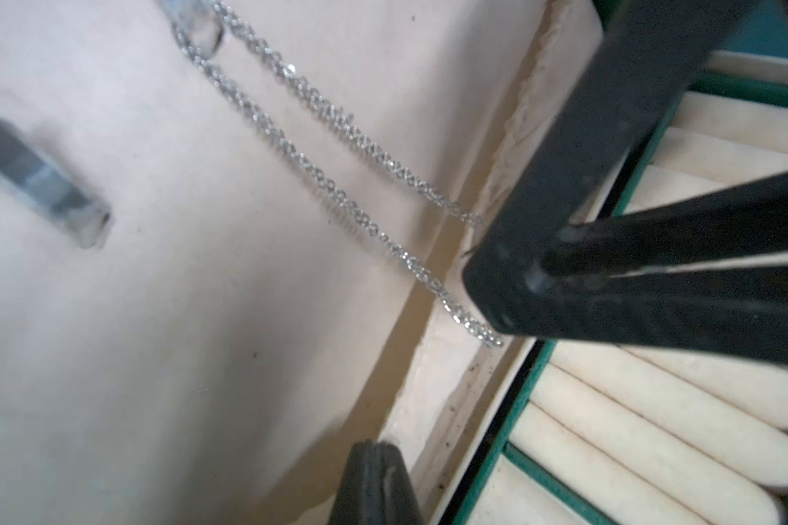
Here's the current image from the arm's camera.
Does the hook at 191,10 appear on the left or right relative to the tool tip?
Going by the photo, left.
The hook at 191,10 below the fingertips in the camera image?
No.
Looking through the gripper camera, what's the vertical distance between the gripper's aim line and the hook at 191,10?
Jog 9.9 cm up.
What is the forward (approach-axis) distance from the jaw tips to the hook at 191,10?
1.5 cm forward.
